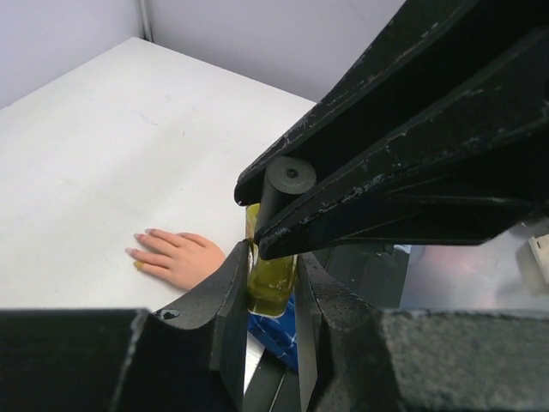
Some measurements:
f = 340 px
<question>What's the range from the camera to point x=448, y=179, in centimeters?</question>
<answer>9.3 centimetres.</answer>
<question>What's the depth of point x=181, y=174 in this frame, in centimeters?</question>
<answer>64.8 centimetres.</answer>
<question>how far is it point x=46, y=150 to point x=181, y=174
(Unit: centimeters)</question>
<answer>26.3 centimetres.</answer>
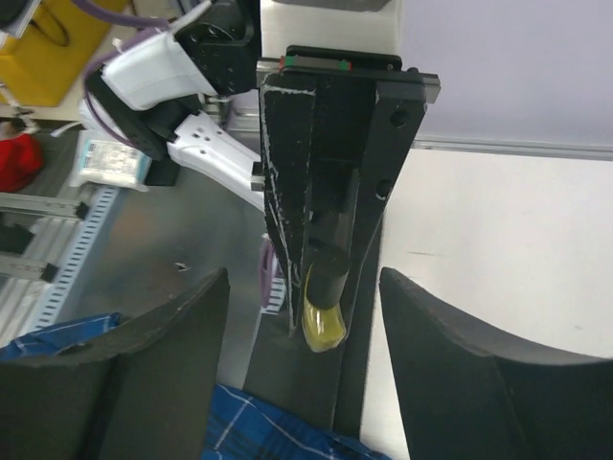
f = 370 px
<question>What's the range from the camera to point x=406, y=417, in centimeters?</question>
<answer>11.4 centimetres.</answer>
<question>What's the depth of point x=168, y=95 in this frame, in centimeters?</question>
<answer>36.9 centimetres.</answer>
<question>how far is it point x=557, y=72 to point x=569, y=196
(Unit: centimeters)</question>
<answer>19.3 centimetres.</answer>
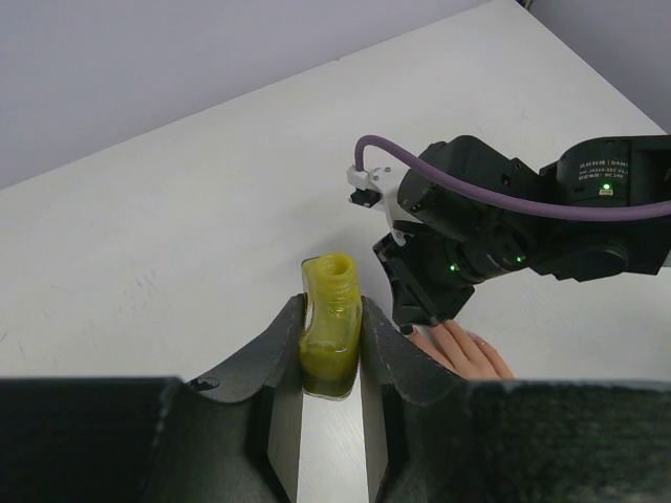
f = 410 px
<question>What's the range from the camera to point x=334, y=452, in centimeters?</question>
<answer>45.0 centimetres.</answer>
<question>What's the depth of point x=169, y=67 in this frame, in centimeters?</question>
<answer>55.8 centimetres.</answer>
<question>how far is it point x=13, y=308 to point x=209, y=253
(Unit: centimeters)</question>
<answer>24.0 centimetres.</answer>
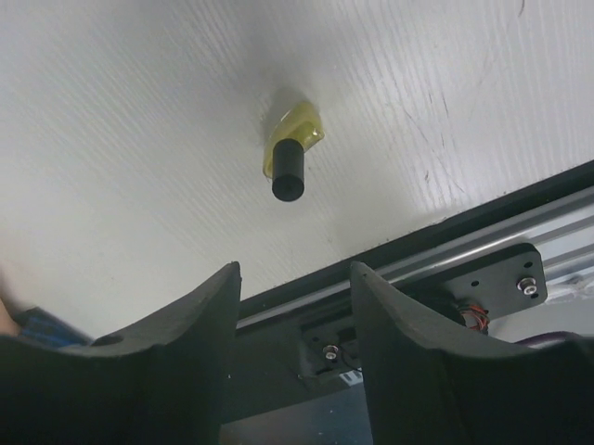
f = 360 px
<question>What's the range from the camera to point x=301, y=156, in centimeters?</question>
<answer>17.4 centimetres.</answer>
<question>What's the depth of point x=288, y=61 in this frame, in centimeters?</question>
<answer>18.8 centimetres.</answer>
<question>how far is it point x=270, y=131 to point x=360, y=284
(Unit: centimeters)</question>
<answer>12.3 centimetres.</answer>
